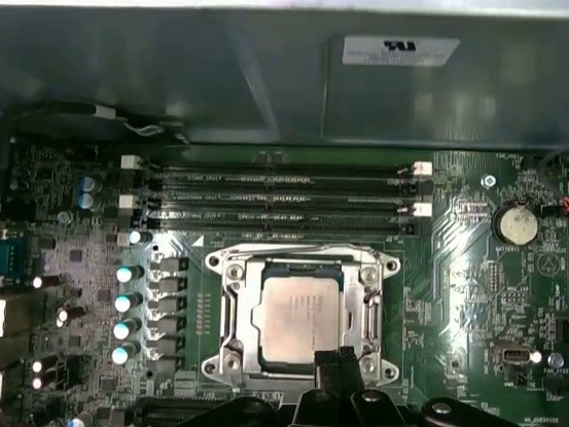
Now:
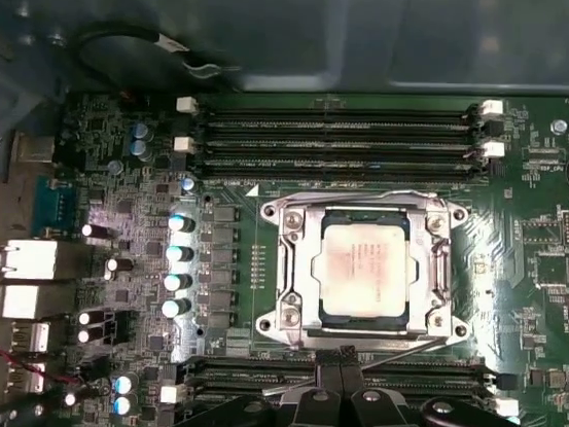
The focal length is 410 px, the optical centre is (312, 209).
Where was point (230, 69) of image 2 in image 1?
[175, 124]
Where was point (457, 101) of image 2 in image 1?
[394, 155]
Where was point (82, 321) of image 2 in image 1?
[35, 369]
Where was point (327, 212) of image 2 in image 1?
[267, 264]
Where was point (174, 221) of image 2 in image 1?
[122, 272]
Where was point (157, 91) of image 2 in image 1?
[105, 141]
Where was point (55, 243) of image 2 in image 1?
[4, 301]
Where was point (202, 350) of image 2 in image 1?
[151, 391]
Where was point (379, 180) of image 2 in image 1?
[317, 232]
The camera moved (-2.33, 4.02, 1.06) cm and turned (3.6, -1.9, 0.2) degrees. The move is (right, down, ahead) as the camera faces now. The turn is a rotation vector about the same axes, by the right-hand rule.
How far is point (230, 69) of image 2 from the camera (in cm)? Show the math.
Same point in image 1: (175, 124)
Lens distortion: small
Without the rotation = (175, 124) rotated by (-3.6, 1.9, -0.2) degrees = (191, 152)
Parallax in y = 152 - 69 = 83 px
Pixels from centre = 152 - 209 = -57 px
Depth = (focal length * move down - pixels from centre * move ahead) / parallax = (410 * 4.02 - (-57) * 1.06) / 83 = (1648.2 - (-60.42)) / 83 = 1708.62 / 83 = 20.6 cm
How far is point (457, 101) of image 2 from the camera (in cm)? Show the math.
Same point in image 1: (394, 155)
Lens distortion: small
Without the rotation = (394, 155) rotated by (-3.6, 1.9, -0.2) degrees = (408, 180)
Parallax in y = 180 - 101 = 79 px
Pixels from centre = 180 - 209 = -29 px
Depth = (focal length * move down - pixels from centre * move ahead) / parallax = (410 * 4.02 - (-29) * 1.06) / 79 = (1648.2 - (-30.74)) / 79 = 1678.94 / 79 = 21.3 cm
